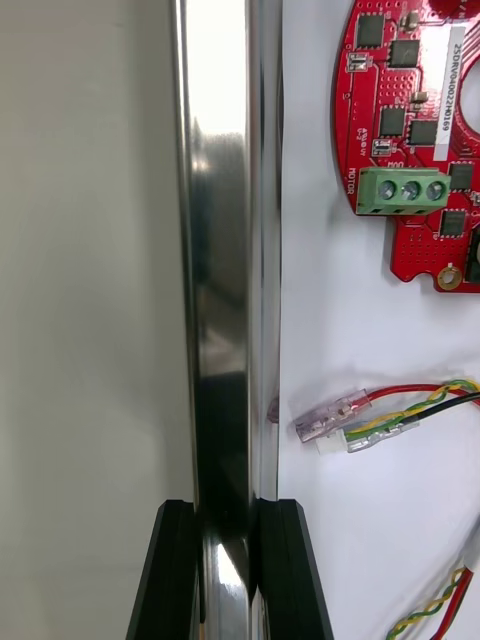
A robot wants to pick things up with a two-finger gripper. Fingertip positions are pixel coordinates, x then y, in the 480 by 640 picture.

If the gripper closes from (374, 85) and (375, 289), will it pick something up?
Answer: Yes

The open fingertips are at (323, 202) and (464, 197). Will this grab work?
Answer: Yes

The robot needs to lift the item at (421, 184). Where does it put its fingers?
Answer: [[388, 258], [402, 119]]

